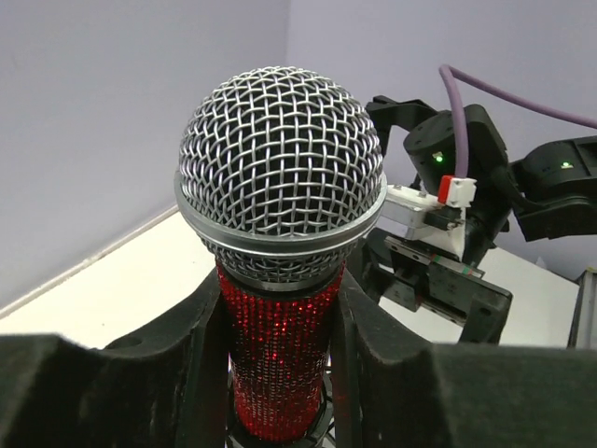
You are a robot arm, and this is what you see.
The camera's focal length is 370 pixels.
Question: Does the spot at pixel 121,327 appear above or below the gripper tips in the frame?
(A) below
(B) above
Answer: A

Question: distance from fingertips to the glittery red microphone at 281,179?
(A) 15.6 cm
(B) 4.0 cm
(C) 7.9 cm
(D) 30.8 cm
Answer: C

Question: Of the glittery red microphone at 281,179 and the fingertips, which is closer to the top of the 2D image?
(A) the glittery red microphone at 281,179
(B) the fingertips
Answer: A

